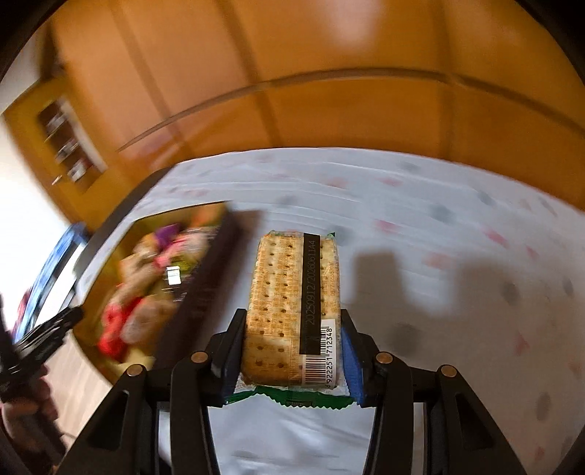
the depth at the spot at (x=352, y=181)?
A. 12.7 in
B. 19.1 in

A. 12.7 in

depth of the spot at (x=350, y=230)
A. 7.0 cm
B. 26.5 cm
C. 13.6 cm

B. 26.5 cm

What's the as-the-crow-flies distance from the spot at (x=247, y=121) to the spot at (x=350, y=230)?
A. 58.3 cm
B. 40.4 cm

B. 40.4 cm

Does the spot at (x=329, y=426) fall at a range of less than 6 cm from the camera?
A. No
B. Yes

A. No

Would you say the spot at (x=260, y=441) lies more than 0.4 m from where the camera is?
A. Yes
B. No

B. No

